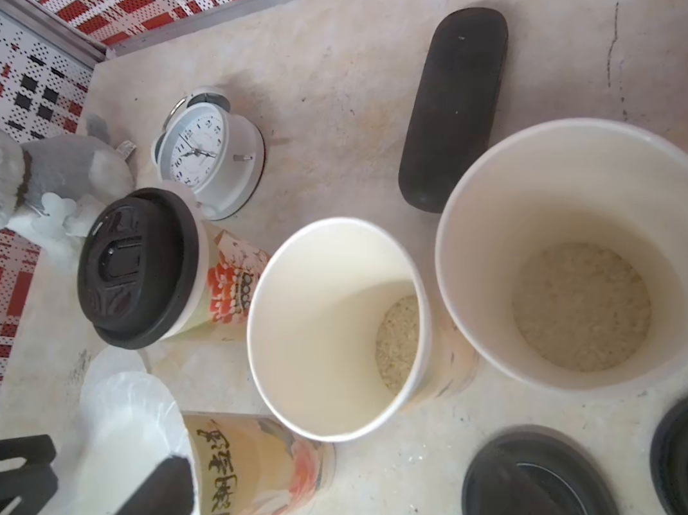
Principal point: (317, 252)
(1) State the position of the white clock relative to the fingertips of the gripper as x, y, z values in inches, with the camera axes being x right, y down, z forward.
Solution: (-5.0, -5.9, 14.5)
(2) Express the black lid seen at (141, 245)'s location in a fingertip-centered frame whose axes match the camera (x right, y down, z forward). Units: inches.
Solution: (-4.3, -2.0, 6.1)
(3) Assuming the axes x right, y down, z forward, what is the location of the cup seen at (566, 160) in inches relative to the camera?
Solution: (3.7, -1.2, 6.7)
